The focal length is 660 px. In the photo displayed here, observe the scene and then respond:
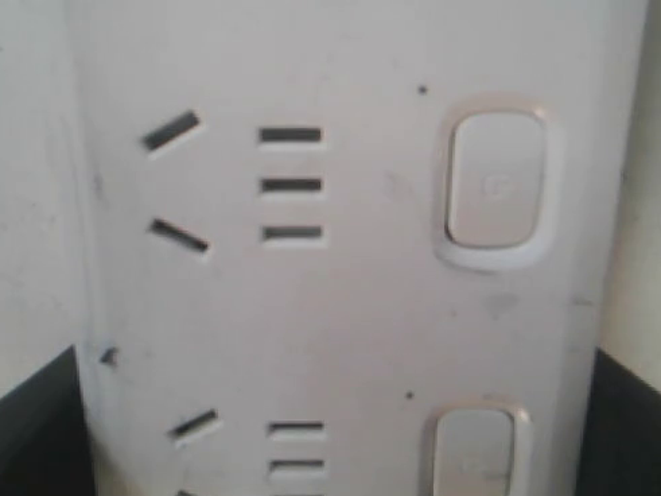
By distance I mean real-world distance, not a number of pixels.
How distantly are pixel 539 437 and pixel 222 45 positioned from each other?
53mm

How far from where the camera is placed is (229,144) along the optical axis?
63mm

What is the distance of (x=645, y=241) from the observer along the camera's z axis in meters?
0.103

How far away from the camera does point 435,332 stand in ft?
0.227

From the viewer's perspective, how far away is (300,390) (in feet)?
0.249

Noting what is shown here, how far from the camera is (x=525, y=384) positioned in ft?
0.237

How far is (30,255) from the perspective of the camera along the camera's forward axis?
0.345 ft

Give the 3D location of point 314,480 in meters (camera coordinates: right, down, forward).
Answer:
(-0.002, 0.024, 0.073)

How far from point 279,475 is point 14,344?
6.1cm

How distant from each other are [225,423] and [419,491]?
2.2 cm

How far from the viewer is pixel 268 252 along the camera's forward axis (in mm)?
67

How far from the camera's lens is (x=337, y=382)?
0.243ft

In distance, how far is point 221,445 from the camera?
7.8cm

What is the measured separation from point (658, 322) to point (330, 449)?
0.200 ft

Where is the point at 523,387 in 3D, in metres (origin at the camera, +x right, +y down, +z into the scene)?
(0.020, 0.015, 0.072)

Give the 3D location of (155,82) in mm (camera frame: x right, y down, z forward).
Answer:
(-16, -15, 61)
